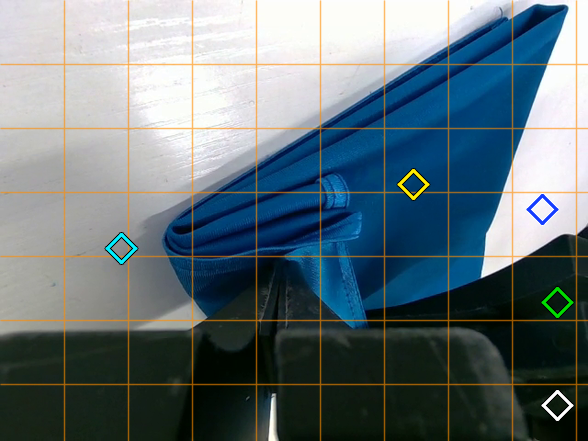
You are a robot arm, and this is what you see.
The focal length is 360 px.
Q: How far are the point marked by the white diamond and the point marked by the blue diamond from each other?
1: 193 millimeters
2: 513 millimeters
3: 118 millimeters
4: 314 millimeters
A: 4
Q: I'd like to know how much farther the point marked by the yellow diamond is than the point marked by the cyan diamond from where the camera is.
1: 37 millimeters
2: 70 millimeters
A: 2
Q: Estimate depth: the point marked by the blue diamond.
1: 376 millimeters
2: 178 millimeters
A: 1
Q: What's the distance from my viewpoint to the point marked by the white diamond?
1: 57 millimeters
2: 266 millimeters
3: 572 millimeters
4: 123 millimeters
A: 4
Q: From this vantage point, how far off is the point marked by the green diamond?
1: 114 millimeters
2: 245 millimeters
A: 1
